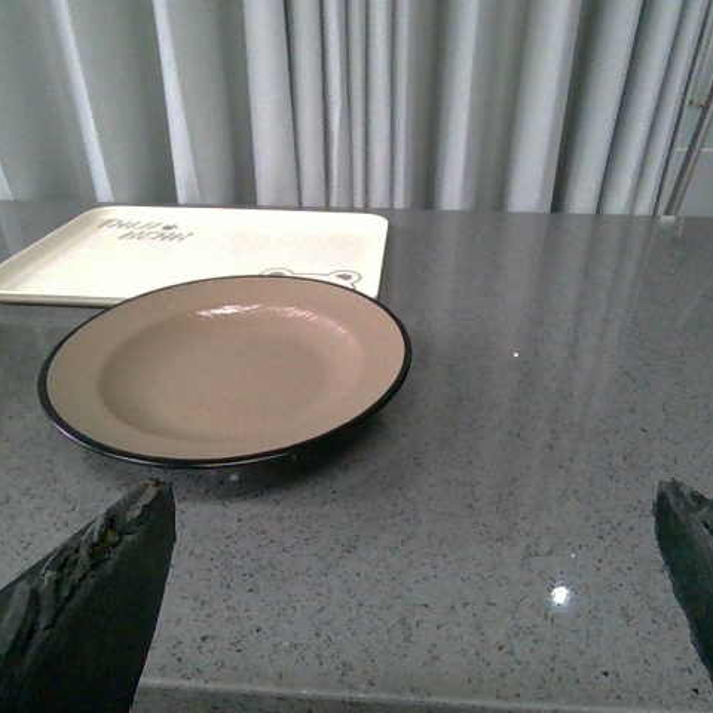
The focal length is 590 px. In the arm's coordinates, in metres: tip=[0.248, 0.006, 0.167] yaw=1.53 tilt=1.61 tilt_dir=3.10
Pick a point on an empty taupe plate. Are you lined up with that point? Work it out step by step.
Empty taupe plate: at (369, 320)
Going straight down, the gripper lands: below the image
Gap right in the image ≈ -0.002 m
Gap up in the image ≈ 0.304 m
Image right, in the arm's axes = (cos(yaw), sin(yaw)) = (cos(1.53), sin(1.53)) = (0.041, 0.999)
Image up, in the arm's axes = (-sin(yaw), cos(yaw)) = (-0.999, 0.041)
Move = gap right × image right + gap up × image up = -0.002 × (0.041, 0.999) + 0.304 × (-0.999, 0.041) = (-0.304, 0.010) m
New position = tip + move = (0.248, 0.006) + (-0.304, 0.010) = (-0.056, 0.016) m
Length of the move = √((-0.304)² + 0.010²) = 0.304 m
Lined up (within 0.02 m)? 0.304 ≥ 0.02, so no
